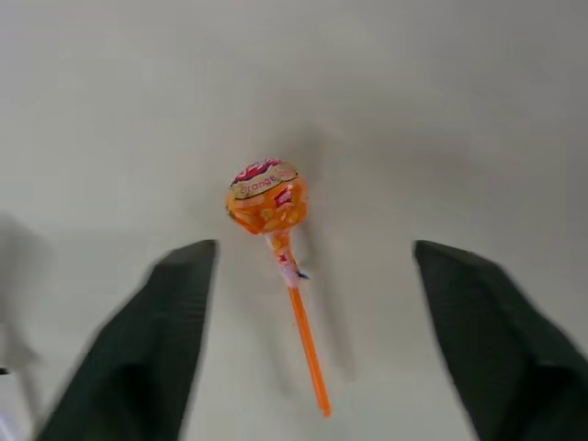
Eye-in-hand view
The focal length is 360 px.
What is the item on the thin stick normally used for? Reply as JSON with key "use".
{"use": "eating as a sweet"}

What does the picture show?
A wrapped orange lollipop lies on a pale surface between two blurry dark gripper fingers.

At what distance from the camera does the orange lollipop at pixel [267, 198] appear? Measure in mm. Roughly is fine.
119

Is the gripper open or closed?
Open

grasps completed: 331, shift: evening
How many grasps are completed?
331 grasps have been completed.

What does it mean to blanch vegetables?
Boil briefly, then chill quickly

